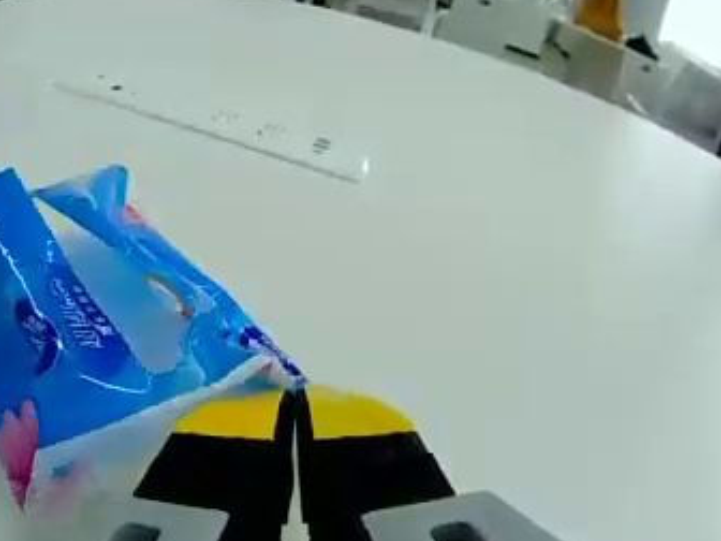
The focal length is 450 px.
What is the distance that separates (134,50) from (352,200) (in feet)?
1.136

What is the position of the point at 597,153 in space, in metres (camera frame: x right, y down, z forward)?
(0.315, -0.134, 0.521)

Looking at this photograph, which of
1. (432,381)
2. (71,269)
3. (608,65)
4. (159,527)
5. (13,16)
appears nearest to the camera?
(159,527)

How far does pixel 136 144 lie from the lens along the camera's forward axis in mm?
291

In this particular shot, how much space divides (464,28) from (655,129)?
7.454 feet

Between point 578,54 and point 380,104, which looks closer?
point 380,104

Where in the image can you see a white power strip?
(224, 125)

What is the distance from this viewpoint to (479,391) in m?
0.214

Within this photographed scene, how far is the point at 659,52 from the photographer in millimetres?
2564

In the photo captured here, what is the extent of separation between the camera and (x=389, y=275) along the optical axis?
0.850ft

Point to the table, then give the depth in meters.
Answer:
(524, 286), 0.283 meters

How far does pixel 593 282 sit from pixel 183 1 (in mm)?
770

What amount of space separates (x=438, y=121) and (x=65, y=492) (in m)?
0.448

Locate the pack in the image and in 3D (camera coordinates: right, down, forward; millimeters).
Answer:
[95,318], at (-67, 15, 103)

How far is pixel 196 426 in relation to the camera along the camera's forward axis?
0.292 ft

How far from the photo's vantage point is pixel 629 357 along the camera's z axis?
0.835ft

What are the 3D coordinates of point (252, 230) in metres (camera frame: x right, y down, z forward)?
(-0.063, -0.023, 0.257)

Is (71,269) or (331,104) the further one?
(331,104)

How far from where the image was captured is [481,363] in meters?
0.227

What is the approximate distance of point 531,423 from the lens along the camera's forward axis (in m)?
0.205
